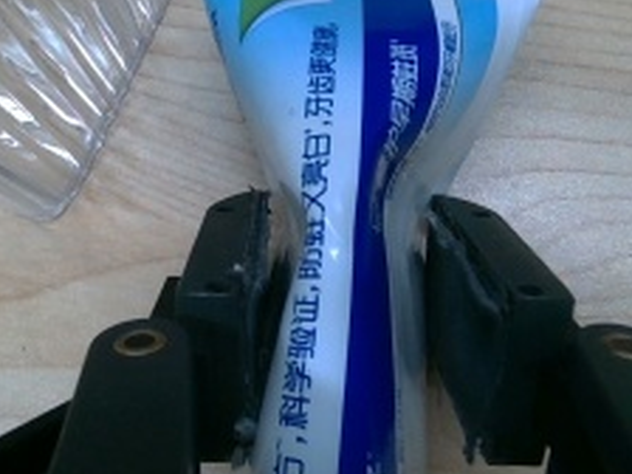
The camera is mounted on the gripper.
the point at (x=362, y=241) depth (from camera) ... 8.1cm
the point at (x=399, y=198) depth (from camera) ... 8.8cm
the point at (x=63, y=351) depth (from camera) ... 11.1cm
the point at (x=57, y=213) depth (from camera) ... 11.5cm
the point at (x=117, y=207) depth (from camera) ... 11.7cm
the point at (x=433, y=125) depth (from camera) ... 8.9cm
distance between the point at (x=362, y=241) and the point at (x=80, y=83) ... 5.8cm
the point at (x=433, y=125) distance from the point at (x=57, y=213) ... 7.2cm
